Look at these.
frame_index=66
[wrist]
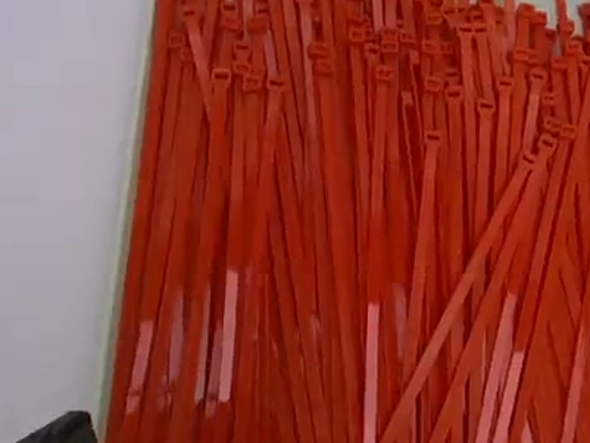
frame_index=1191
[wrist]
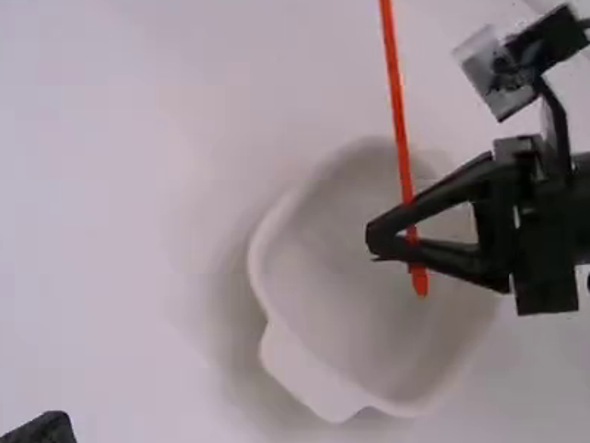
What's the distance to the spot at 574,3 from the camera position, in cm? 76.4 centimetres
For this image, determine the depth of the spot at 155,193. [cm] 35.5 centimetres
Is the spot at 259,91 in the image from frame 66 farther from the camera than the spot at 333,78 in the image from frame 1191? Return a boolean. false
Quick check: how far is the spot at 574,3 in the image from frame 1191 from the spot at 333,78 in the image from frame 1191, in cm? 48.1 centimetres
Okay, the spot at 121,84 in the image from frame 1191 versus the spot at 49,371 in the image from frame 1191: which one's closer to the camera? the spot at 49,371 in the image from frame 1191
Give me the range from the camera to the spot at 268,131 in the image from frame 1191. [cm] 42.5 centimetres
